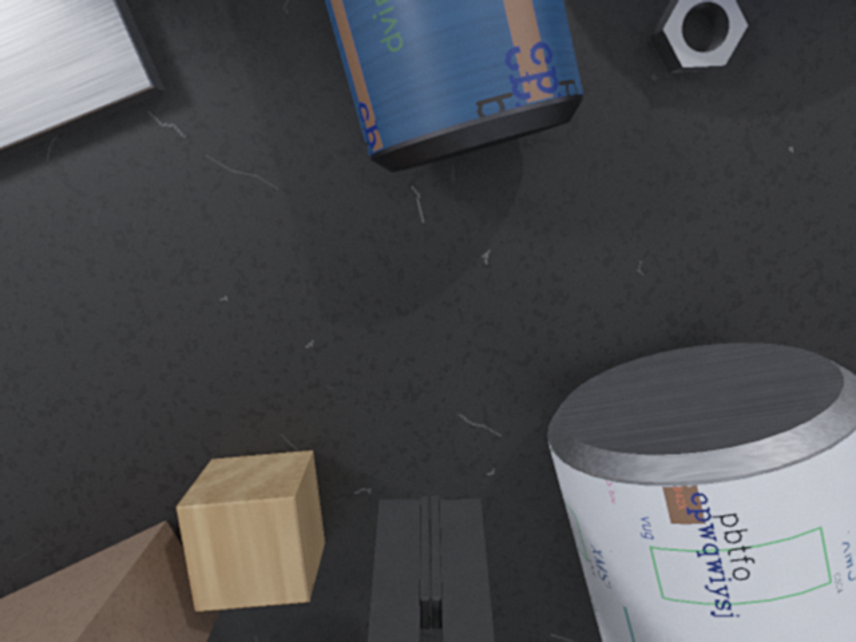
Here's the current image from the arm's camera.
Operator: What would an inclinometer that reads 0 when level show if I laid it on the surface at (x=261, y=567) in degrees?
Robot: 0 deg
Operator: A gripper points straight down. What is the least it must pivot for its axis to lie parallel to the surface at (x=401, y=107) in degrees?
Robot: 53 deg
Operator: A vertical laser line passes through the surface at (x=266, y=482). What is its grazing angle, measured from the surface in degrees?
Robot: 0 deg
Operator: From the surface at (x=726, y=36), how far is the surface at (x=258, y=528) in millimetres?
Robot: 180 millimeters
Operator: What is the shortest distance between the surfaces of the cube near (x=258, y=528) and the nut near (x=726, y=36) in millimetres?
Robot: 152 millimeters
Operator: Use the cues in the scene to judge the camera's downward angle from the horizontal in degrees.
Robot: 78 deg
